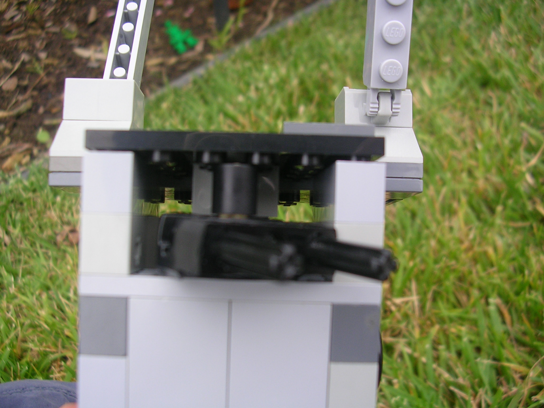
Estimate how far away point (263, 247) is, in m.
0.10
